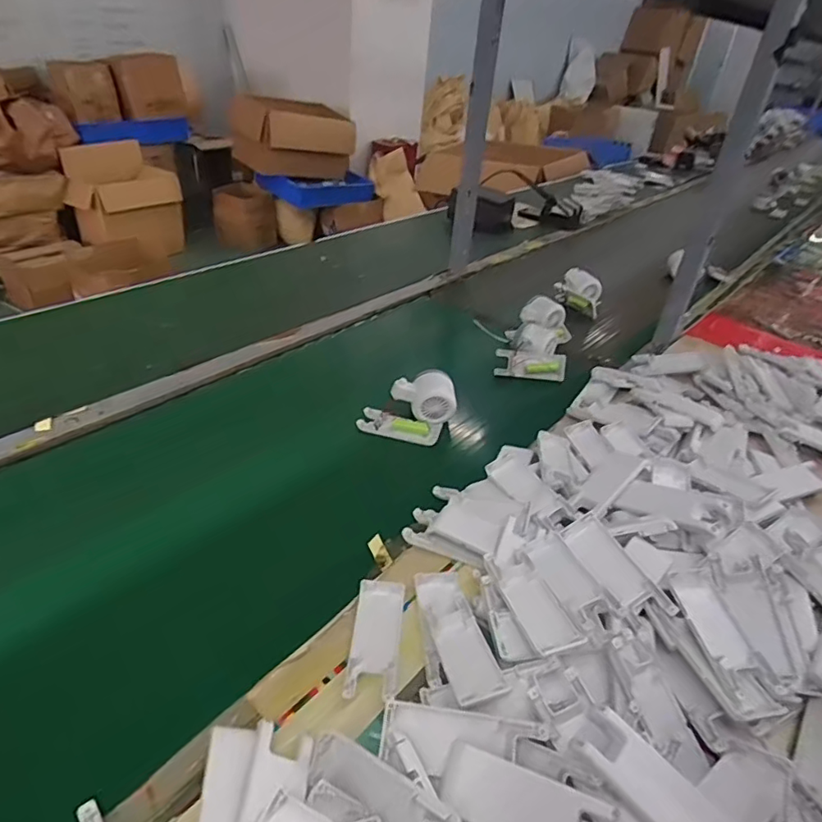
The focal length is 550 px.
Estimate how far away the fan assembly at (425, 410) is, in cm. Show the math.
Endpoints: (363, 408), (457, 408)
Physical size ≈ 12.2 cm
Size in pixels = 457 - 363 = 94 px
Distance from the camera = focal length · physical size / size in pixels = 550 · 12.2 / 94 = 71.4 cm
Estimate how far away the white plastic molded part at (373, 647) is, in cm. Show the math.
Endpoints: (366, 579), (351, 698)
Physical size ≈ 9.9 cm
Size in pixels = √((366 - 351)² + (698 - 579)²) = 120 px
Distance from the camera = focal length · physical size / size in pixels = 550 · 9.9 / 120 = 45.4 cm
